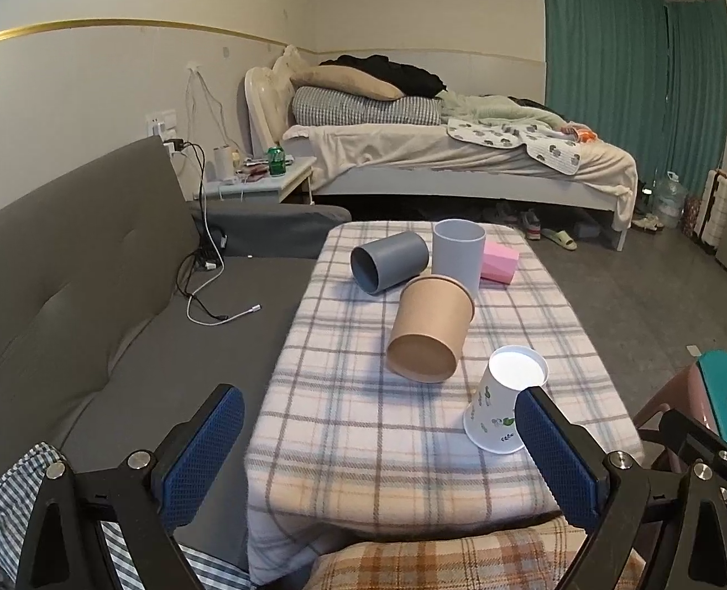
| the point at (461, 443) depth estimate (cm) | 28.3 |
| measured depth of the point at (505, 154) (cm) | 146.5 |
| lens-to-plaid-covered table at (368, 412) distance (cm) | 32.2 |
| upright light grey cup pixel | (458, 253) |
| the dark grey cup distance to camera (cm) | 46.6 |
